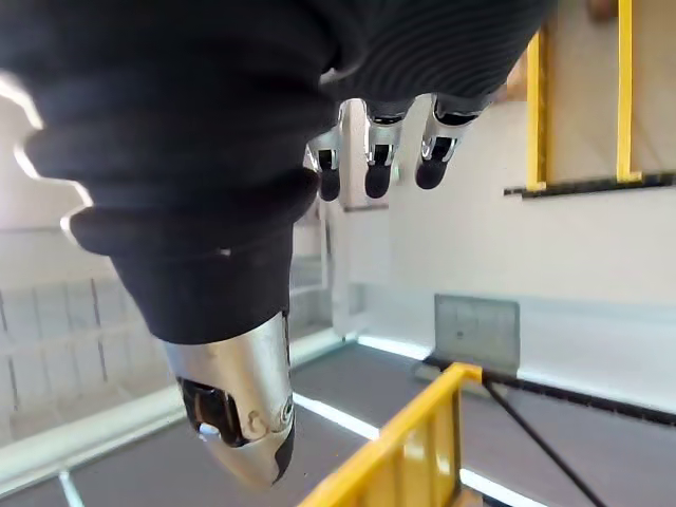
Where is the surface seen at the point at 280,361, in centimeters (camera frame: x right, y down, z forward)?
(-1.2, 2.3, 7.6)

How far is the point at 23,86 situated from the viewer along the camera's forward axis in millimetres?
41

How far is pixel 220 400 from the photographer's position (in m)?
0.070

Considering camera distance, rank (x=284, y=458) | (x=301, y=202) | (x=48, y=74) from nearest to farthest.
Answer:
(x=48, y=74)
(x=301, y=202)
(x=284, y=458)

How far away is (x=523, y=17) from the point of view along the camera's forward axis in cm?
6.3

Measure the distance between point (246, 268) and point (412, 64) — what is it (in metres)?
0.055

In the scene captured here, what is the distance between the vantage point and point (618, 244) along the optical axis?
1.864 meters

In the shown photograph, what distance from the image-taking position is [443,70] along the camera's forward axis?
0.234 ft

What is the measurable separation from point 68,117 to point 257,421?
0.221 ft

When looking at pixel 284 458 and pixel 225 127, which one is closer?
pixel 225 127

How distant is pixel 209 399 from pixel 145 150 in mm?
52

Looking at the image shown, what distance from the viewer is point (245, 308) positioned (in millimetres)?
64

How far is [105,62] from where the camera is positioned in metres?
0.039

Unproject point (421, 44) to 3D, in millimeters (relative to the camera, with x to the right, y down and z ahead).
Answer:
(18, -44, 64)

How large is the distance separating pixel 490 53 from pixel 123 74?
6.9 cm

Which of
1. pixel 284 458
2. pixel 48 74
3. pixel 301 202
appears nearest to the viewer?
pixel 48 74

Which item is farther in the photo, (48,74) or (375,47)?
(375,47)

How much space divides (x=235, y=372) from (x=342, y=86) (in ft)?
0.215

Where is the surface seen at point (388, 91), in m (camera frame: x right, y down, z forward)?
(0.013, -0.041, 0.075)

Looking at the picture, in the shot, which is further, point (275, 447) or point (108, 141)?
point (275, 447)

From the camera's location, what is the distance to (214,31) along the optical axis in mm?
41

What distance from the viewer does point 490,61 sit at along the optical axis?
0.070m
